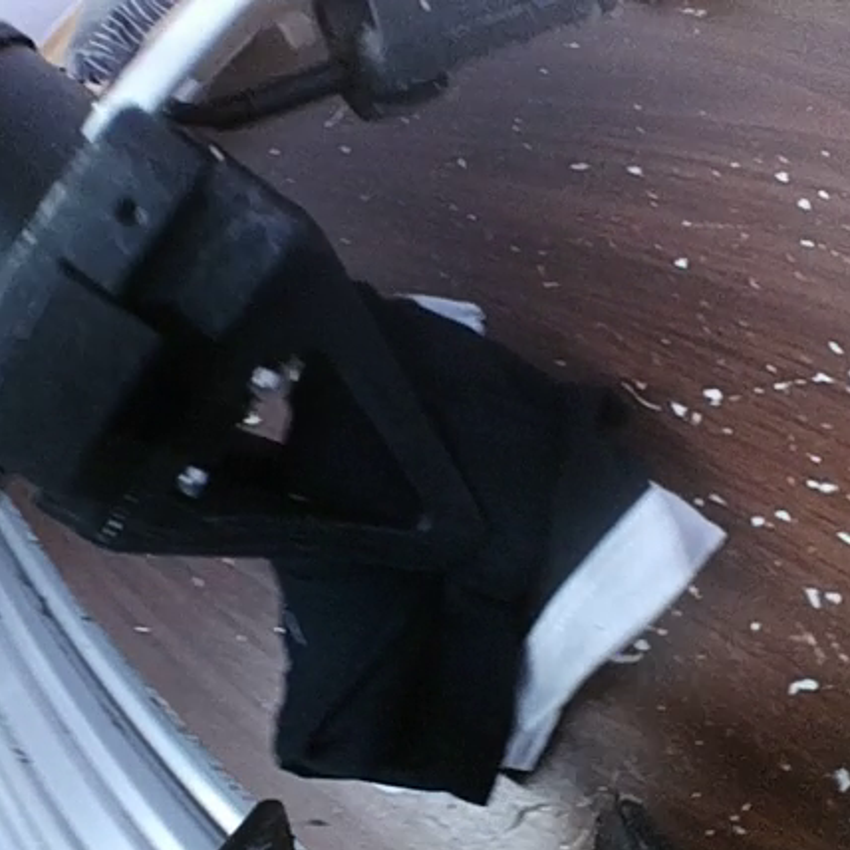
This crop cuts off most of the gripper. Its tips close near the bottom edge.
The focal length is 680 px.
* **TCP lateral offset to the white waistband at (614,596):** 3.6cm to the right.
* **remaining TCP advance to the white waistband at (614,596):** 5.1cm.
